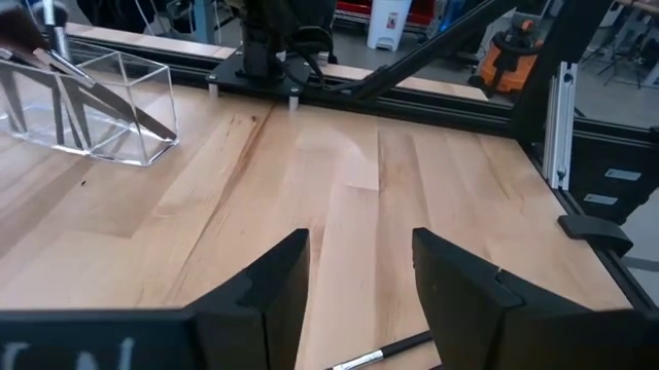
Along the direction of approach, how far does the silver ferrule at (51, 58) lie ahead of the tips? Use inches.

6.8 in

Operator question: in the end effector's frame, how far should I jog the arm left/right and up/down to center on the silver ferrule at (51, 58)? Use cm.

22.3 cm left / 6.3 cm up

